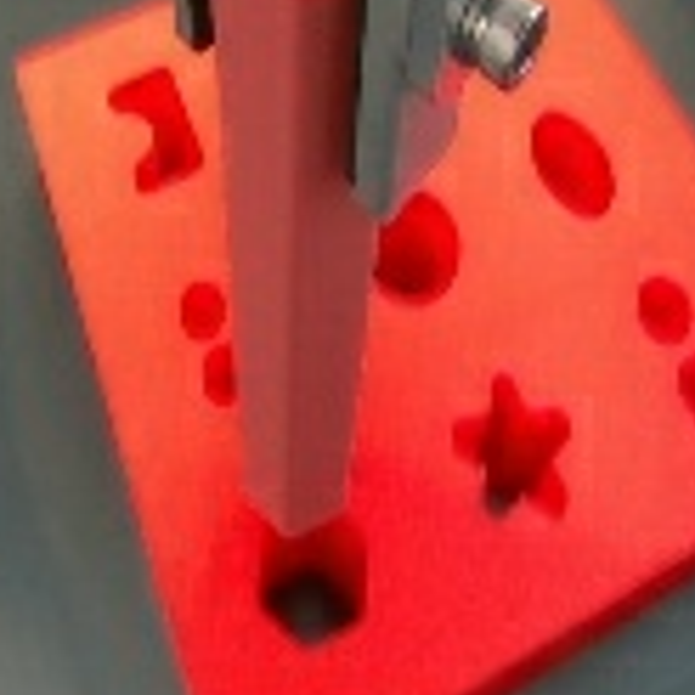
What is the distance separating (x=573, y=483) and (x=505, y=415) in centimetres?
3.0

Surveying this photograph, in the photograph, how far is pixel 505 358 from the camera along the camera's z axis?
0.974 ft

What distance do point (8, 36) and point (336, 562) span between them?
9.87 inches

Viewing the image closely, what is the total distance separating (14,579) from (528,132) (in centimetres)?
22.3

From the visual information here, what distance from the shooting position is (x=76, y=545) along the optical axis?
31.3cm

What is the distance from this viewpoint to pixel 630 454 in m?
0.288

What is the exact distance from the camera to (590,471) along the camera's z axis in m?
0.284

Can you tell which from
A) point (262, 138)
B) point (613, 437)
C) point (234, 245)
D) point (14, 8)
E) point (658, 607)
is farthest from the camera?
point (14, 8)

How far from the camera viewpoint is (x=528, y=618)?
266 millimetres

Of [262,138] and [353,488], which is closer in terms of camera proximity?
[262,138]

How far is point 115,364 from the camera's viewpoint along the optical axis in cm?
28.5

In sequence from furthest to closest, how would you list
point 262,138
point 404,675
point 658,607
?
point 658,607 → point 404,675 → point 262,138

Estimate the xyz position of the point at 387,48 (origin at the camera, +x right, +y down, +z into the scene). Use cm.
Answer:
(0.5, -3.1, 11.9)

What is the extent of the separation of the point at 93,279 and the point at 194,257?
35 mm

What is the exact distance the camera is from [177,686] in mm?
297

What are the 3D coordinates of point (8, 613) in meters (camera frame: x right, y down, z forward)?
(-0.118, 0.069, 0.301)

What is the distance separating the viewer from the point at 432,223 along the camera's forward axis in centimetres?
32.7

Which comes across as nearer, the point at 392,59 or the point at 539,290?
the point at 392,59

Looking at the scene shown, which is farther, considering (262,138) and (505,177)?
(505,177)

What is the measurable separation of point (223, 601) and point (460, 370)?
0.095m

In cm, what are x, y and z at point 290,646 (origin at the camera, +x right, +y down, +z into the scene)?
(-1.7, 6.4, 25.6)

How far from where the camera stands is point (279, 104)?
131 millimetres

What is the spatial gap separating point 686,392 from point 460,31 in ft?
0.749
